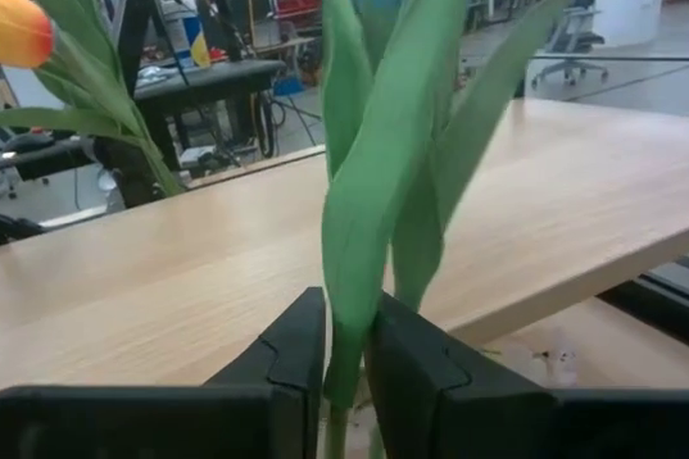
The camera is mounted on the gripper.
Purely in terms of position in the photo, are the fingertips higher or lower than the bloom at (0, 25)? lower
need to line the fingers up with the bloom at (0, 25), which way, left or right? left
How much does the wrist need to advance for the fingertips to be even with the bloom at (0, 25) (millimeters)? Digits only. 96
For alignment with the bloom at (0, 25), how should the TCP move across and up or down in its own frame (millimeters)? left: 137 and up: 76
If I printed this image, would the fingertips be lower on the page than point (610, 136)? yes
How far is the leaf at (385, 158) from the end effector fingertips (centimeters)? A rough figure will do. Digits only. 4
